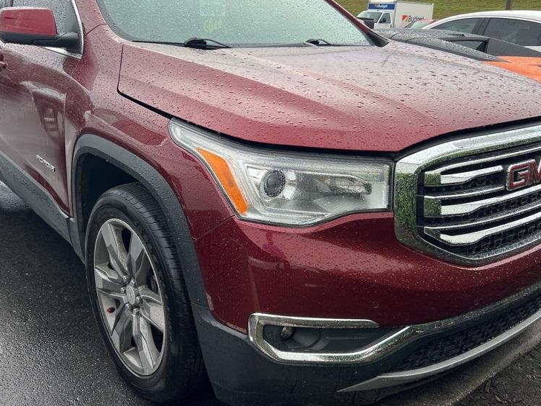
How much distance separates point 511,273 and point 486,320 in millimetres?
182

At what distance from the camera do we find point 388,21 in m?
31.0

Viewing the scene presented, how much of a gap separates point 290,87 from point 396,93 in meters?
0.37

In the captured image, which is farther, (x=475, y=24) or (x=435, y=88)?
(x=475, y=24)

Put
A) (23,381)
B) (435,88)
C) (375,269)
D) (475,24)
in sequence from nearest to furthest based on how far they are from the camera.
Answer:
(375,269) → (435,88) → (23,381) → (475,24)

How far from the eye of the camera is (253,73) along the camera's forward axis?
2115 millimetres

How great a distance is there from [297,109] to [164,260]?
2.25 ft

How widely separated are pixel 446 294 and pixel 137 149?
1166 millimetres

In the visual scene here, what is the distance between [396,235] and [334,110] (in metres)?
0.44

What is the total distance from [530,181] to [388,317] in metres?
0.74

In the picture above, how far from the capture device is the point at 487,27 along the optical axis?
769 centimetres

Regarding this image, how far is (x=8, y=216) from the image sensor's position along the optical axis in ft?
14.5

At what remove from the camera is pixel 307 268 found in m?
1.71

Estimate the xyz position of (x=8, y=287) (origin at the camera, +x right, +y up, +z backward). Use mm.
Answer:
(-1499, -484, -3327)

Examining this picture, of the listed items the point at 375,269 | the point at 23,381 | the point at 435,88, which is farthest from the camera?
the point at 23,381

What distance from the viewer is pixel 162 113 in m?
2.05

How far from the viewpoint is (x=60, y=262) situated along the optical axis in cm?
367

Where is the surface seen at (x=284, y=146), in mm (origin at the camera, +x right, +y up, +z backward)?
(43, 175, -1782)

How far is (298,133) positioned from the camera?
1.77 meters

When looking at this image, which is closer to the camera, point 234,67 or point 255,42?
point 234,67

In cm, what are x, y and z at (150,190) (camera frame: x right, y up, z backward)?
(-42, 4, -202)

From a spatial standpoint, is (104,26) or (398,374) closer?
(398,374)

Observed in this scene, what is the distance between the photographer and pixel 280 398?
6.27ft
